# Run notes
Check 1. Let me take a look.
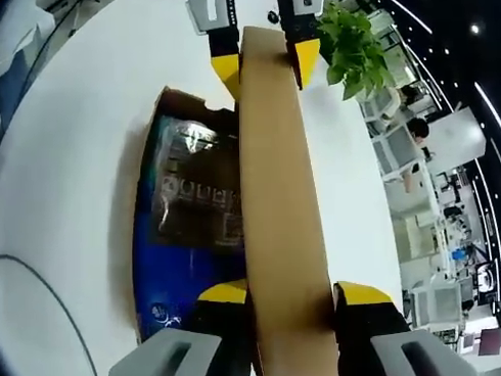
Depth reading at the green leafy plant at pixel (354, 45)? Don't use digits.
forty-seven centimetres
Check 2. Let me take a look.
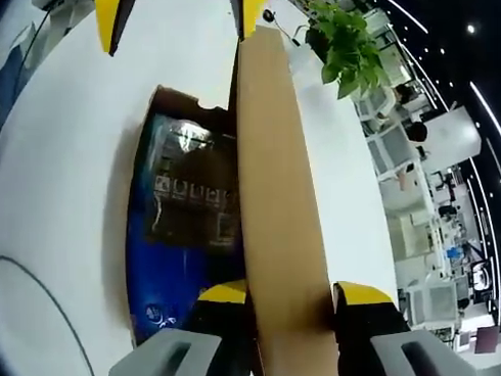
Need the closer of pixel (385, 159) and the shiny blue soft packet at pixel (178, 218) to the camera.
the shiny blue soft packet at pixel (178, 218)
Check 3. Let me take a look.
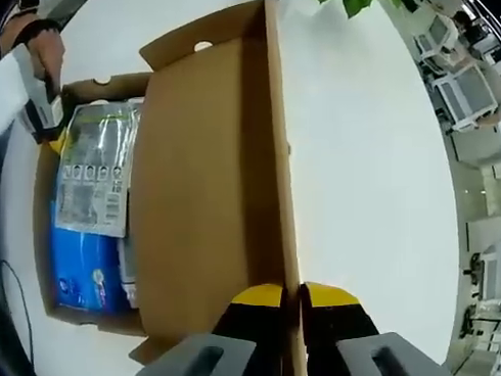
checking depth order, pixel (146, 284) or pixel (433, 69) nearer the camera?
pixel (146, 284)
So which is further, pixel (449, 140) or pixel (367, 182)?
pixel (449, 140)
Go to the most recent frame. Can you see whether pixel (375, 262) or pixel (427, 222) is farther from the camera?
pixel (427, 222)
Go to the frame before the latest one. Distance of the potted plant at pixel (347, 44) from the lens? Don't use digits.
forty-eight centimetres
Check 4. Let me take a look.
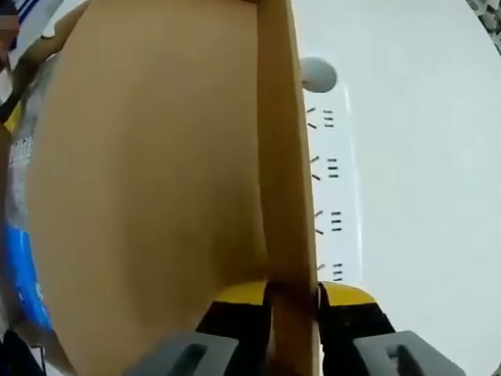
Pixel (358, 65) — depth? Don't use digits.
seventeen centimetres
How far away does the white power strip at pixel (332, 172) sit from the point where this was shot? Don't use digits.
sixteen centimetres
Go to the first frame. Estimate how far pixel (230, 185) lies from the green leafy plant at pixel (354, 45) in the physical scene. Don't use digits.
fifty-five centimetres
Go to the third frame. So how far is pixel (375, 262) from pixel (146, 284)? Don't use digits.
thirty-seven centimetres
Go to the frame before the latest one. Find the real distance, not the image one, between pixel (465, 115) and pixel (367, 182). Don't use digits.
one hundred ninety-three centimetres
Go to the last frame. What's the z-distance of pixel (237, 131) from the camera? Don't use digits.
thirteen centimetres
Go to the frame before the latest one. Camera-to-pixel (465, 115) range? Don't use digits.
one hundred eleven centimetres
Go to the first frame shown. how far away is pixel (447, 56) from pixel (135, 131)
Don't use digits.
five hundred eighty-seven centimetres
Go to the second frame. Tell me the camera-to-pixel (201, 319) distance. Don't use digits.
seven centimetres
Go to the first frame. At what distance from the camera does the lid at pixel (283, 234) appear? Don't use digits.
ten centimetres
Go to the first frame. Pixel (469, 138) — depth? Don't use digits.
three hundred four centimetres
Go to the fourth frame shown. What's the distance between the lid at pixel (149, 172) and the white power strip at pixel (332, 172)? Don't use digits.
thirteen centimetres
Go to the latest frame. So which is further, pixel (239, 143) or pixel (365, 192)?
pixel (365, 192)
